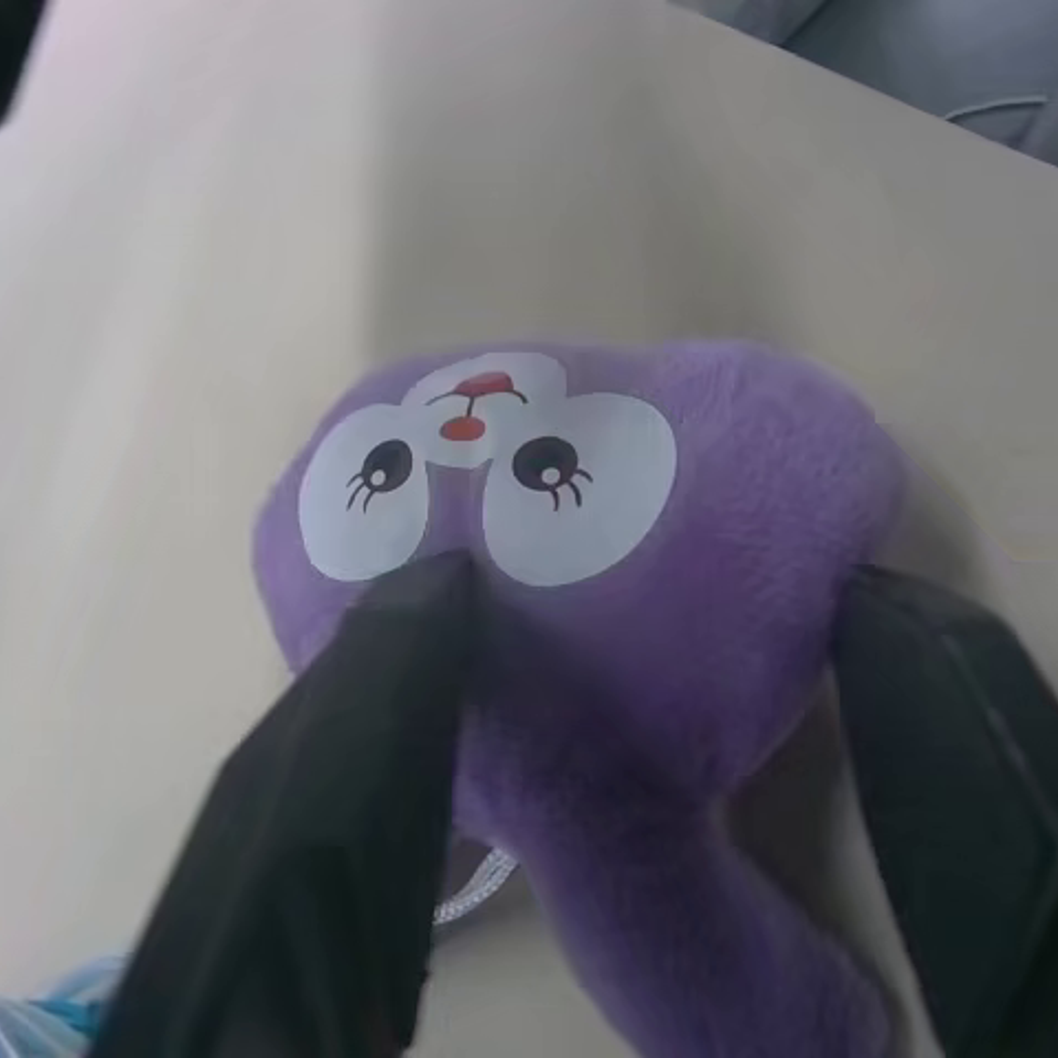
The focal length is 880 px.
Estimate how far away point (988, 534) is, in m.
0.13
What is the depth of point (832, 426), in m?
0.11
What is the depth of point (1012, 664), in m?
0.07
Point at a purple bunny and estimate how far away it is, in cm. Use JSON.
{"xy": [594, 638], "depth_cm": 9.7}
